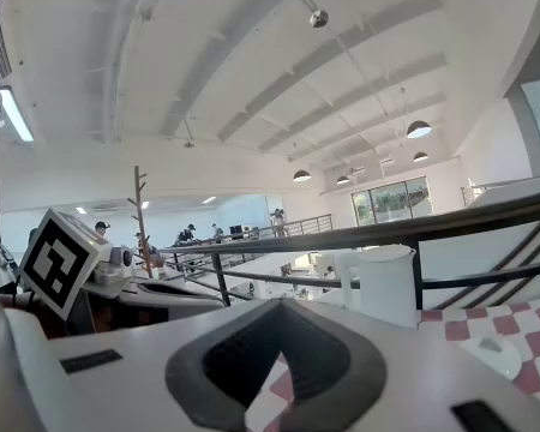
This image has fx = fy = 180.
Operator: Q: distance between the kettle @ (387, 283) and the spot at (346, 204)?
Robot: Looks like 6.40 meters.
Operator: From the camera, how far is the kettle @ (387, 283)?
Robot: Around 0.37 meters.
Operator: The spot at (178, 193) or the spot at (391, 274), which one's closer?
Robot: The spot at (391, 274), by the look of it.
